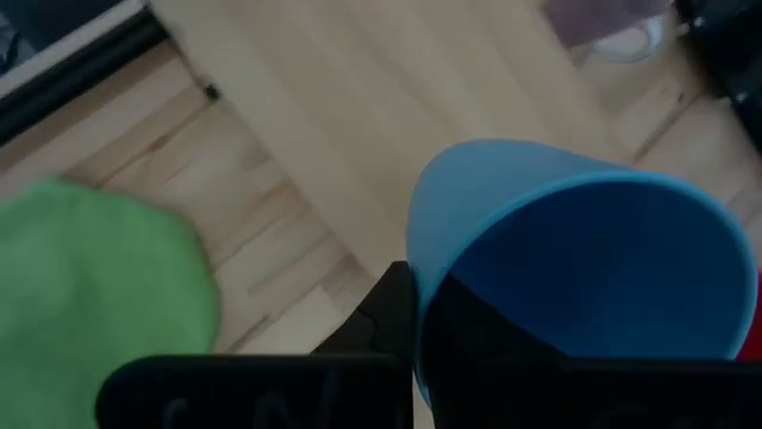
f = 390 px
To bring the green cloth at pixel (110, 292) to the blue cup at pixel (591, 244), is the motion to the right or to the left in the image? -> right
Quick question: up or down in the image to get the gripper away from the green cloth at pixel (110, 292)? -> up
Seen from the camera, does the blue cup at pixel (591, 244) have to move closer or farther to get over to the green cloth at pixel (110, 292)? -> farther
